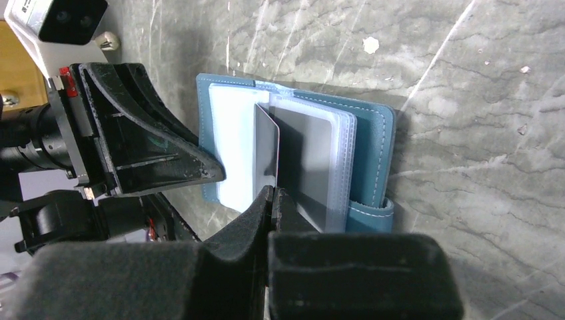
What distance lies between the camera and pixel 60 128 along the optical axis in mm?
203

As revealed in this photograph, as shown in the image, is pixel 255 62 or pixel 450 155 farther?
pixel 255 62

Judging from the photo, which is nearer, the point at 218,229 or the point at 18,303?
the point at 18,303

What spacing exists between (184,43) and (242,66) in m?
0.095

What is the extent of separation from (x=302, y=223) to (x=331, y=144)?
44 millimetres

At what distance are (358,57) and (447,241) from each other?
85mm

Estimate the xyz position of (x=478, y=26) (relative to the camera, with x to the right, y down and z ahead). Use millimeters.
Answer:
(62, -43, 93)

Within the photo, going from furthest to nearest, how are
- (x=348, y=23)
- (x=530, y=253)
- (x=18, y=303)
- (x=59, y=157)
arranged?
(x=59, y=157), (x=348, y=23), (x=530, y=253), (x=18, y=303)

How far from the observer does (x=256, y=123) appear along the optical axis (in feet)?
0.585

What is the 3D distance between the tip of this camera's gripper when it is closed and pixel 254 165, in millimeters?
45

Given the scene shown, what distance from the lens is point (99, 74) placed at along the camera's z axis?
0.200 meters

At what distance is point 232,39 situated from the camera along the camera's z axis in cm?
20.0

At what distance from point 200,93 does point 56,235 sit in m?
0.291

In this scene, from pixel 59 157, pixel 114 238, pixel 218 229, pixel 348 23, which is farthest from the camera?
pixel 114 238

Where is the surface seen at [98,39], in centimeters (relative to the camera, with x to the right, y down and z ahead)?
(-26.8, -16.9, 40.6)

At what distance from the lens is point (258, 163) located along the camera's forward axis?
0.184 meters

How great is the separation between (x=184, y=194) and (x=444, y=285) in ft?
1.120

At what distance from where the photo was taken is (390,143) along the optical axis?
0.378ft

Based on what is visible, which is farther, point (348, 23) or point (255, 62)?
point (255, 62)

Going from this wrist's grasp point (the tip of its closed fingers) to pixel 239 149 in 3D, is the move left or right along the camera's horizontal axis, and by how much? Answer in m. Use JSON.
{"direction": "left", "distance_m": 0.028}

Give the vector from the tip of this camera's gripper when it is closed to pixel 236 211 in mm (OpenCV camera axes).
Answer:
(-38, 26, 98)

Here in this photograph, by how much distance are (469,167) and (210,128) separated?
17.0 cm

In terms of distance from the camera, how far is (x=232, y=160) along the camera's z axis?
0.210 metres

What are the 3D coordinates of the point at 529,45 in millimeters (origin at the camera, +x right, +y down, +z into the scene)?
(72, -33, 85)

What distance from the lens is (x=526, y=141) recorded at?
9.0cm

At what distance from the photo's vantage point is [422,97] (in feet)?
0.364

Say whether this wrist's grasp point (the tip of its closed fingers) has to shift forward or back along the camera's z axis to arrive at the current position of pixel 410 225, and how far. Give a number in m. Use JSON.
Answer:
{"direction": "back", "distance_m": 0.024}
